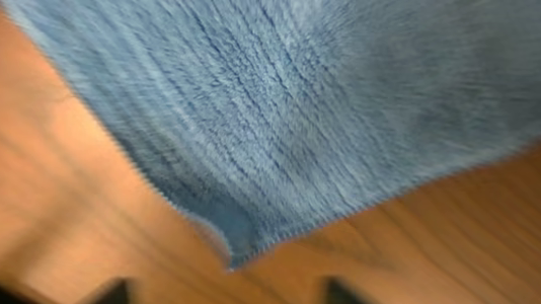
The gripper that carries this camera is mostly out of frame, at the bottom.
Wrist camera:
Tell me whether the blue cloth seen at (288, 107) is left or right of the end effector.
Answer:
right
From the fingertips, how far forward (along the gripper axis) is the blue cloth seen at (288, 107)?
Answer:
6 cm
